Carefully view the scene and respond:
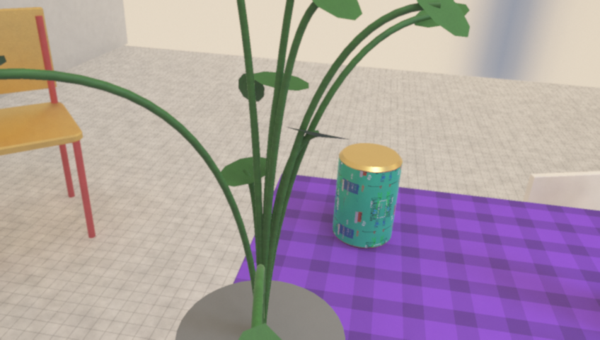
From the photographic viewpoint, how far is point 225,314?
0.353m

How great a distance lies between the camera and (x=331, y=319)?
1.163ft

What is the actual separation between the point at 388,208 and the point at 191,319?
0.302m

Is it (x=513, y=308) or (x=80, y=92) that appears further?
(x=80, y=92)

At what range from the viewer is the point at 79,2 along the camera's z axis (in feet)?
13.716

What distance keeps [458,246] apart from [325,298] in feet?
0.649

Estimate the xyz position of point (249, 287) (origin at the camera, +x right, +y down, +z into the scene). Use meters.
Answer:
(-0.038, 0.089, 0.381)

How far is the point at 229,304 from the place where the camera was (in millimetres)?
363

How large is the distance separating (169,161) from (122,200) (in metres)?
0.441

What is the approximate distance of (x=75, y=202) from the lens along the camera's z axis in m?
2.303

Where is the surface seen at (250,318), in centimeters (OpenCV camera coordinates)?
(-3.5, 10.4, 35.1)

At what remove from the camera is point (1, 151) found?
1.735m

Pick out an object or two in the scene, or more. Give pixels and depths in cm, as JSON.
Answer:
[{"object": "can", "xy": [366, 195], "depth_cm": 56.8}]

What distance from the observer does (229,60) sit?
4.623 metres

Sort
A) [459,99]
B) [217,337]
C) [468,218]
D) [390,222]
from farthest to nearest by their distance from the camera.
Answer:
[459,99], [468,218], [390,222], [217,337]

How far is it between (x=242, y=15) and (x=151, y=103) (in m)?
0.064

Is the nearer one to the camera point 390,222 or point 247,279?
point 247,279

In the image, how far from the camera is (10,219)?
7.075 ft
